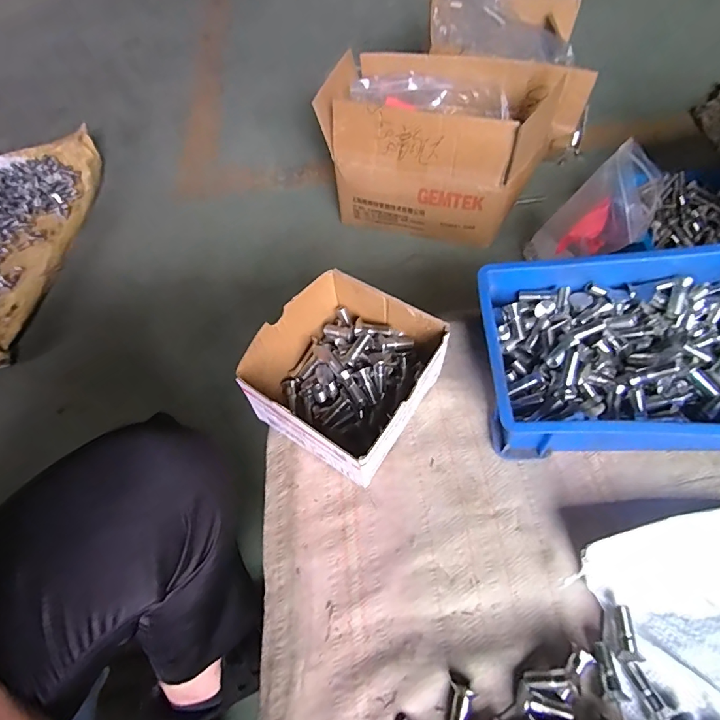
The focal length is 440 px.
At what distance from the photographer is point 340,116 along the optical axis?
0.839m

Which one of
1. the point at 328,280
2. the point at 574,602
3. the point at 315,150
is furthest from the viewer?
the point at 315,150

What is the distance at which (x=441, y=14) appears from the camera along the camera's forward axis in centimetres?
105.6

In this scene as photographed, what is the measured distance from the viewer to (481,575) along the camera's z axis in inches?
13.98

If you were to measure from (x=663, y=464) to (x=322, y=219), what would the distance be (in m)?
0.866

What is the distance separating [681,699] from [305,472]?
31.7 cm

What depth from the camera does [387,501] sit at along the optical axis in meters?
0.389

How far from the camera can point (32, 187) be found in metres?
1.199

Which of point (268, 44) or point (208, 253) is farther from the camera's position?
point (268, 44)

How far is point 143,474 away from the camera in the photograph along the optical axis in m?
0.323

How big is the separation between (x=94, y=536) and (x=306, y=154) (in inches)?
44.57

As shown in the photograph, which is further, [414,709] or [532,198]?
[532,198]

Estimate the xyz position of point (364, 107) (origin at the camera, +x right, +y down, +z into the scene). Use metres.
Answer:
(0.009, -0.463, 0.817)

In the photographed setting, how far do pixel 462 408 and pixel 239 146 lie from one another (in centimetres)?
114.3

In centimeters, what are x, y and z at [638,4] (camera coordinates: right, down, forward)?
(101.5, -129.6, 162.1)

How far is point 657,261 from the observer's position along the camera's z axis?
0.392m

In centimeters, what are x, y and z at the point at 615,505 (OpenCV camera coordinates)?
(21.5, 12.2, 37.4)

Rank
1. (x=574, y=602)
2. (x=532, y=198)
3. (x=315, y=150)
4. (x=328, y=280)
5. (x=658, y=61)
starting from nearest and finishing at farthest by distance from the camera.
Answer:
(x=574, y=602) < (x=328, y=280) < (x=532, y=198) < (x=315, y=150) < (x=658, y=61)

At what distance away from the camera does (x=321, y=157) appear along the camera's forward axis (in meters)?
1.208

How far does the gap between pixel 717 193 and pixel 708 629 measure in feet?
2.675

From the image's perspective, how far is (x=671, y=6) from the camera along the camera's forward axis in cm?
159.3

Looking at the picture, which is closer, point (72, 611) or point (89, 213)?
point (72, 611)

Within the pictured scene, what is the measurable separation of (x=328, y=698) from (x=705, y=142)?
1437 millimetres
